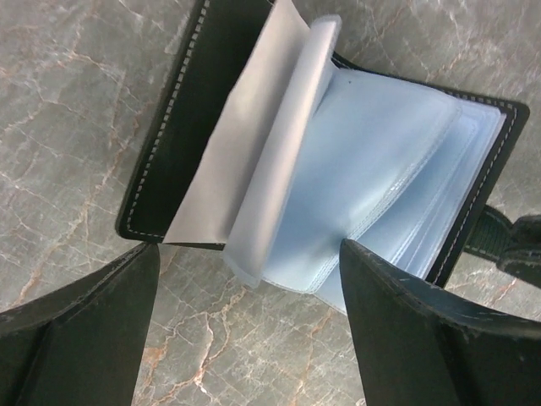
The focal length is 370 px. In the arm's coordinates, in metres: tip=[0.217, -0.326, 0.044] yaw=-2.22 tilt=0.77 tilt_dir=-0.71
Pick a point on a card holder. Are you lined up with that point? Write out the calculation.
Card holder: at (225, 24)
Spot straight below the gripper: (247, 249)
Offset right in the image ≈ -0.008 m
Offset up in the image ≈ 0.083 m
Image right, in the arm's axes = (cos(yaw), sin(yaw)) = (cos(-2.22), sin(-2.22)) = (-0.605, -0.797)
Image up, in the arm's axes = (-sin(yaw), cos(yaw)) = (0.797, -0.605)
Move = offset right * image right + offset up * image up = -0.008 * (-0.605, -0.797) + 0.083 * (0.797, -0.605) = (0.071, -0.044) m
New position = tip + move = (0.217, -0.326) + (0.071, -0.044) = (0.288, -0.370) m
Length of the move = sqrt(0.071^2 + (-0.044)^2) = 0.084 m
Lined up (within 0.02 m)? 0.084 >= 0.02, so no
